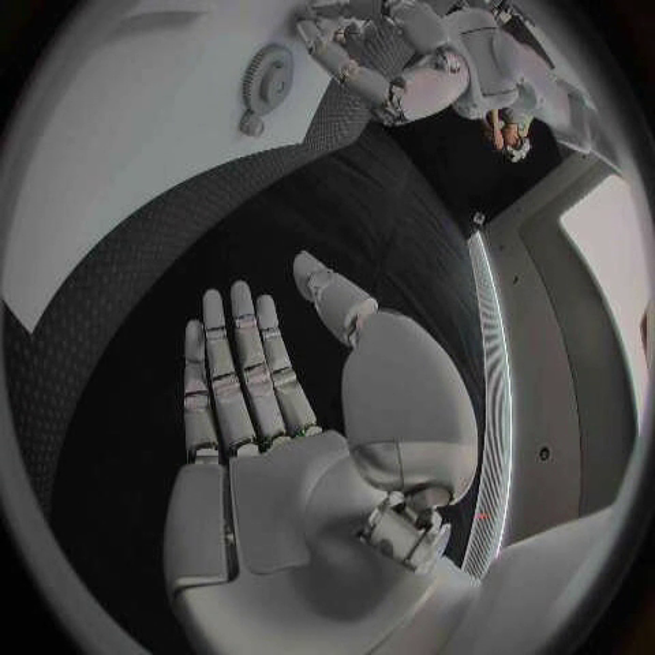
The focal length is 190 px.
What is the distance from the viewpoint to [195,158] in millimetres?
116

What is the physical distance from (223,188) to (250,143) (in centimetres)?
5.7

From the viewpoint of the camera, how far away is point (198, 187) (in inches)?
5.89

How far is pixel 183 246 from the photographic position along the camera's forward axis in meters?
0.18

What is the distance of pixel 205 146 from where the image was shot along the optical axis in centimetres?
11.7

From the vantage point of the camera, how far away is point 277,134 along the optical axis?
19.7cm

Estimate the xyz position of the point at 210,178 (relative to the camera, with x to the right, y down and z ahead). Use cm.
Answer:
(-12.4, -13.2, 15.7)

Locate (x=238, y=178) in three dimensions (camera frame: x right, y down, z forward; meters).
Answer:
(-0.112, -0.159, 0.201)

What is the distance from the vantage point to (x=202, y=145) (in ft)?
0.37

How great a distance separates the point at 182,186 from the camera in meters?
0.13

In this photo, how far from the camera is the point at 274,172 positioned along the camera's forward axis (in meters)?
0.28

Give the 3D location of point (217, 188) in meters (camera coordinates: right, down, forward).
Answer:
(-0.127, -0.134, 0.179)

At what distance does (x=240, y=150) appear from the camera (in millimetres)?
162
